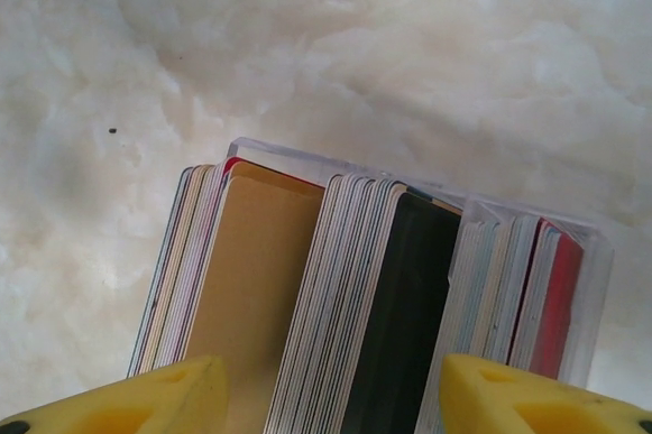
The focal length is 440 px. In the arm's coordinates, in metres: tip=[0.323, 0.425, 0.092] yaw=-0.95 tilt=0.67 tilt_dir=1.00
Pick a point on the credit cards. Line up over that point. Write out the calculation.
Credit cards: at (364, 295)
Where the gripper would land: (346, 366)
Gap right in the image: about 0.004 m
Gap up in the image: about 0.017 m
Image right, in the arm's axes = (cos(yaw), sin(yaw)) = (cos(-0.95), sin(-0.95)) = (0.582, -0.813)
Image up, in the arm's axes = (-sin(yaw), cos(yaw)) = (0.813, 0.582)
Move = gap right * image right + gap up * image up = 0.004 * (0.582, -0.813) + 0.017 * (0.813, 0.582) = (0.016, 0.007) m
Target = tip + move = (0.323, 0.425) + (0.016, 0.007) = (0.339, 0.432) m
Length of the move = sqrt(0.016^2 + 0.007^2) = 0.017 m
Already lined up (within 0.02 m)? 0.017 < 0.02, so yes
